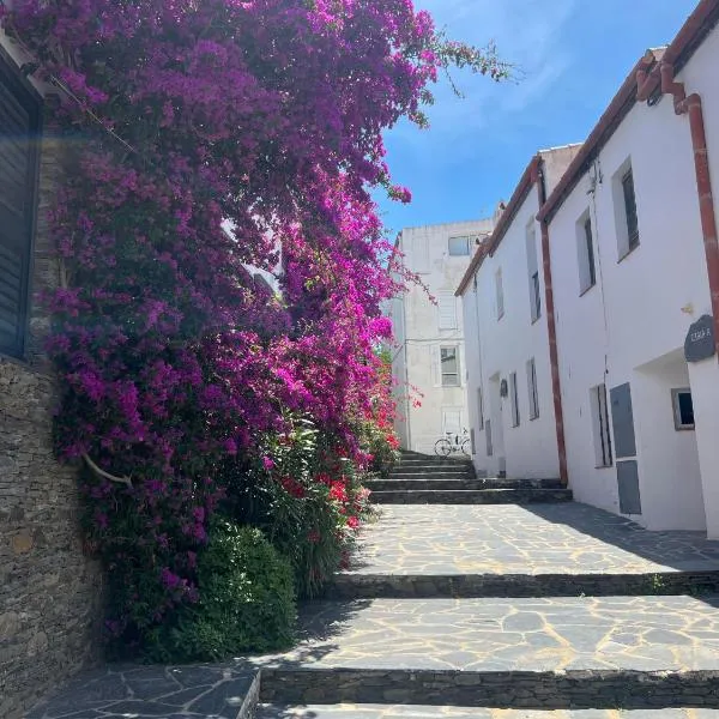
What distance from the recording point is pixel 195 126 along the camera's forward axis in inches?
180

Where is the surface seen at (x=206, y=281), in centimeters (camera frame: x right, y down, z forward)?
(-110, -57, 496)

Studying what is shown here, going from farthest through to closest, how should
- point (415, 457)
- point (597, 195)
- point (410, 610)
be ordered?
point (415, 457) > point (597, 195) > point (410, 610)

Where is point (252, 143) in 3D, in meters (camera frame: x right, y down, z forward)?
(-0.74, -1.49, 4.72)

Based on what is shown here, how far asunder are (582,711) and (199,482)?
295cm

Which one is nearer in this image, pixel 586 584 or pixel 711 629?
pixel 711 629

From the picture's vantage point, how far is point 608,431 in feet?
32.7

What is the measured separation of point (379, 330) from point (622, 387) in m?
3.57

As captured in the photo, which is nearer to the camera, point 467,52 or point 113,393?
point 113,393

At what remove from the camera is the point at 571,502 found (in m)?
11.3

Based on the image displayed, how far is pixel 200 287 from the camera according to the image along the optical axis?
4.93m

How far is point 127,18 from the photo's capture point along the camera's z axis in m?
4.21

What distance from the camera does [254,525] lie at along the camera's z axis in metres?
5.85

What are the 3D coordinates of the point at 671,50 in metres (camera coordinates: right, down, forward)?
(3.21, -3.17, 7.07)

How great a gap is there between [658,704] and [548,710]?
2.21 ft

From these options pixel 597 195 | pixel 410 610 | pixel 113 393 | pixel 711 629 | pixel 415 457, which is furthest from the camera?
pixel 415 457

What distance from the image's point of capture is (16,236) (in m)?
4.19

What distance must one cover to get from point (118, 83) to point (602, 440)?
327 inches

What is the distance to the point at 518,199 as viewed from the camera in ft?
44.9

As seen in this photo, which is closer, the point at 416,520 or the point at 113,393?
the point at 113,393

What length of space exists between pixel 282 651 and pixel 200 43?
4073 millimetres

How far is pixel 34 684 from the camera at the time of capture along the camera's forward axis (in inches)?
153

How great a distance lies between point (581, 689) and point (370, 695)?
1.33 meters
